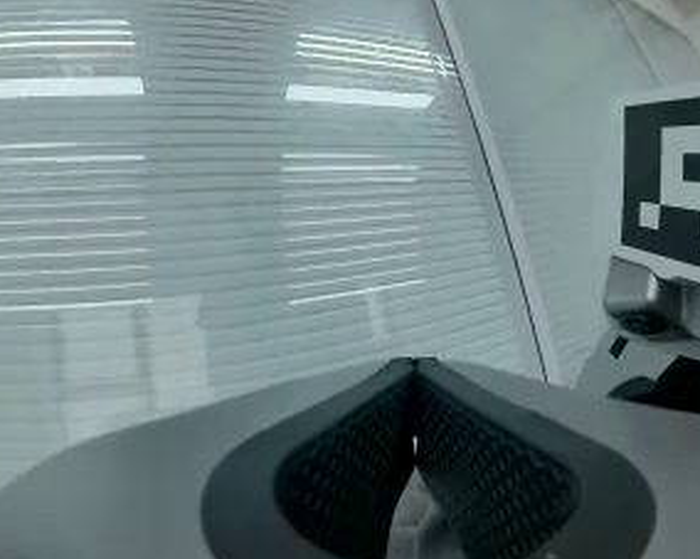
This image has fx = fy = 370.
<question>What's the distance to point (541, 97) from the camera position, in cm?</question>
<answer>72.5 centimetres</answer>
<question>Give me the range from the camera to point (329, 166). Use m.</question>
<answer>0.545 metres</answer>
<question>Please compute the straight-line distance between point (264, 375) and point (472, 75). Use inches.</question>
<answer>26.1 inches</answer>
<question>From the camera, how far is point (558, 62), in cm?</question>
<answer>78.1 centimetres</answer>
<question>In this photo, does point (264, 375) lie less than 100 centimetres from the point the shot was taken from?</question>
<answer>yep</answer>
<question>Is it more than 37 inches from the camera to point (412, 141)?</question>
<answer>nope</answer>
